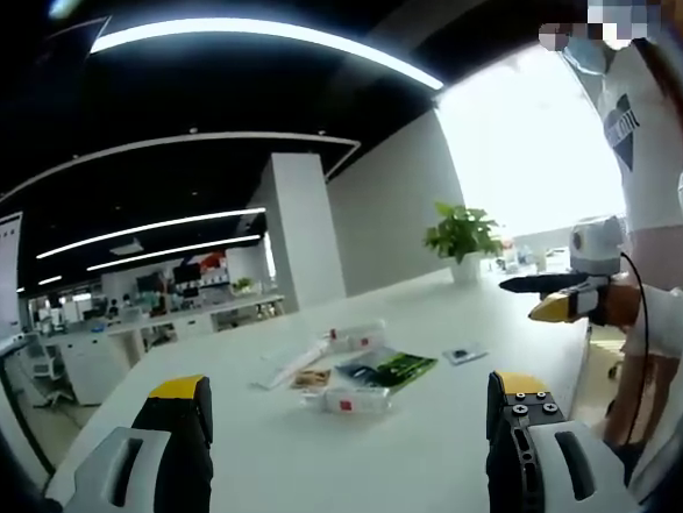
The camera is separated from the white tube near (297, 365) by 43 cm.
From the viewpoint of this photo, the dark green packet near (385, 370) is 37 cm away.
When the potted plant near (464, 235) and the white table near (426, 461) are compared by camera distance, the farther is the potted plant.
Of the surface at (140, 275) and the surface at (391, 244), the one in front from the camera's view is the surface at (391, 244).
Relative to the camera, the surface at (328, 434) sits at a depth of 23 cm.
